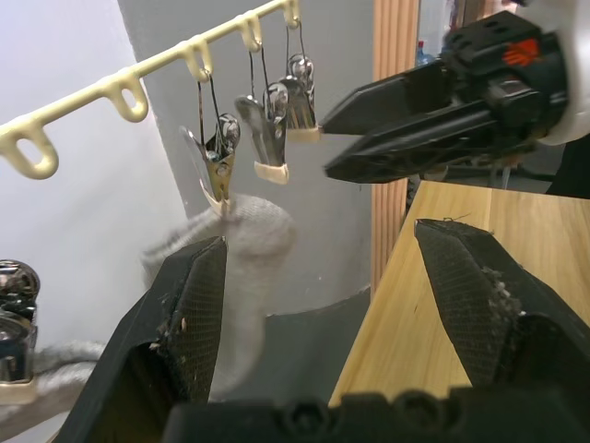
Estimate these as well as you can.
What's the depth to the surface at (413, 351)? 301 mm
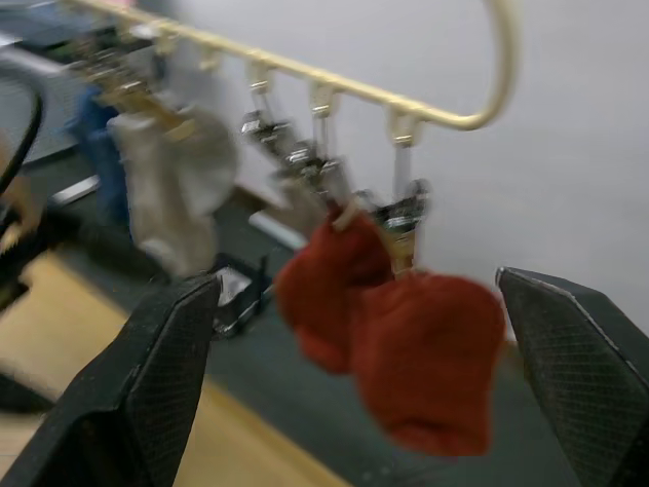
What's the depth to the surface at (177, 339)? 74 mm
